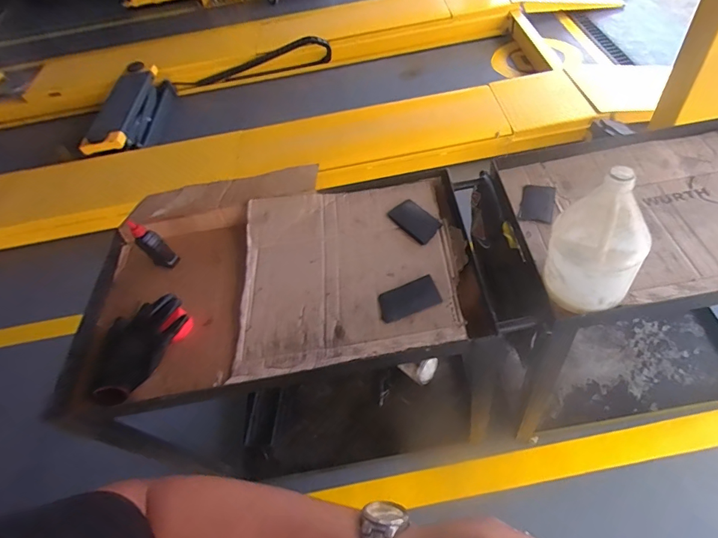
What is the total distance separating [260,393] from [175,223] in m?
0.690

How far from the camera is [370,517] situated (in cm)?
32.8

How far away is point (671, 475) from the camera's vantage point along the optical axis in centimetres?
112.5

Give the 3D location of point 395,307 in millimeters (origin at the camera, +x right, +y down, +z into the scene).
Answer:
(73, 73, 775)

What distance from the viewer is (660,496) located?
1.110m

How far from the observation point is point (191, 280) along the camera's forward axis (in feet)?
3.192

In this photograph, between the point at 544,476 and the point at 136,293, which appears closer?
the point at 136,293

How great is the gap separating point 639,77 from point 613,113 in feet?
1.571

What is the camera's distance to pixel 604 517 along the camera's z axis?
1.137 metres

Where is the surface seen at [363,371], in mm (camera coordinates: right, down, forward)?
(22, 373, 1484)

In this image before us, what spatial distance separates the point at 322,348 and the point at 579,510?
1.017 m

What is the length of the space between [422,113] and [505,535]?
211.3cm

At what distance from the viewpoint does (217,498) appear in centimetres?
35.7

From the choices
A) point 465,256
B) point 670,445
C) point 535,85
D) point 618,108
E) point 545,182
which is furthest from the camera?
point 535,85

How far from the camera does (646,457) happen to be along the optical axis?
3.838 feet

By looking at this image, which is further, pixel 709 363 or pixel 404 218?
pixel 709 363

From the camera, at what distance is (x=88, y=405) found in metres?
0.792

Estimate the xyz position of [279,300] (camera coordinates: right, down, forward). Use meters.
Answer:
(-0.156, 0.064, 0.848)

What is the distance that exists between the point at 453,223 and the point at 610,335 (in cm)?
91.0

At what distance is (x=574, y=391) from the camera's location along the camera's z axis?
1.271 meters

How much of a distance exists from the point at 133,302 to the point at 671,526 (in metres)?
1.556

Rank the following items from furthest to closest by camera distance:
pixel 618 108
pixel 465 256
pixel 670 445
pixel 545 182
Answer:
pixel 618 108 > pixel 670 445 > pixel 545 182 > pixel 465 256

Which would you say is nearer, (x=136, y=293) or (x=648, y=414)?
(x=136, y=293)
